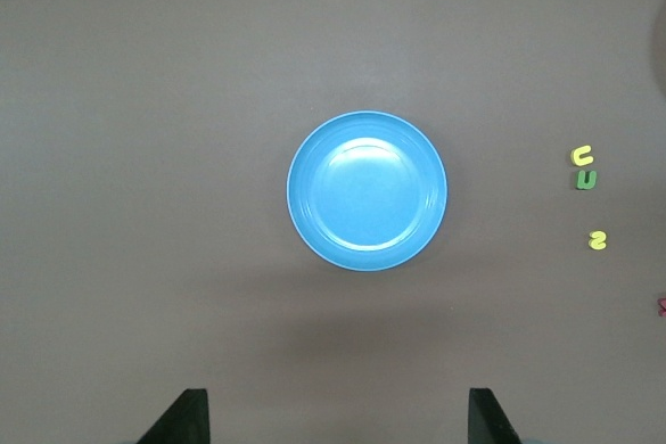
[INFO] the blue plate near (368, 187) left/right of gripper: right
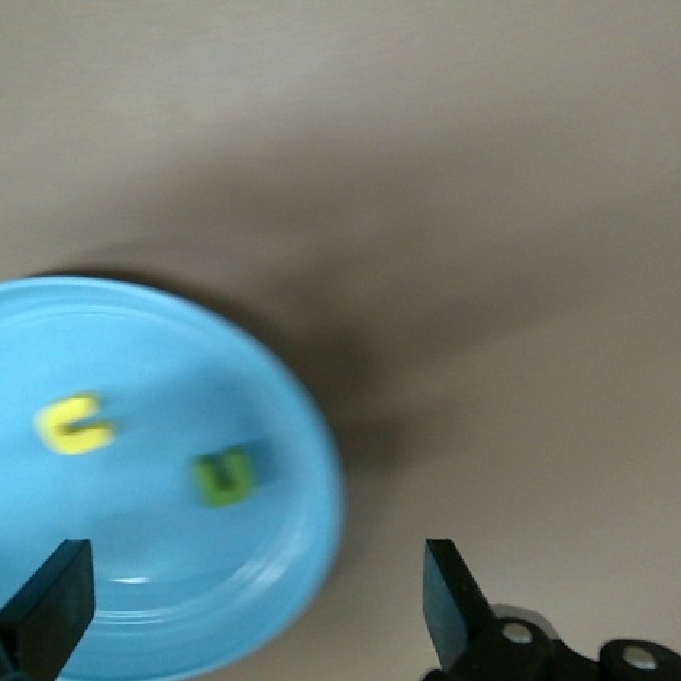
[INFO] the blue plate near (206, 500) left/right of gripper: left
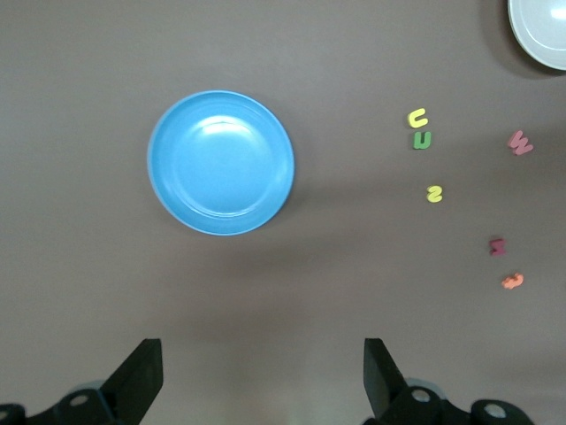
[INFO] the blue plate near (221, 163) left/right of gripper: left
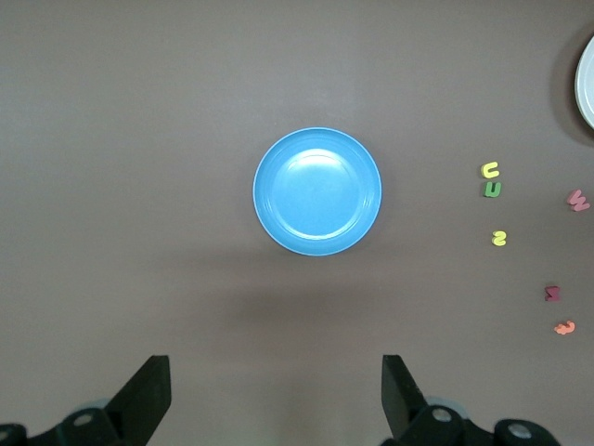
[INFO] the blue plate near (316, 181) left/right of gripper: right
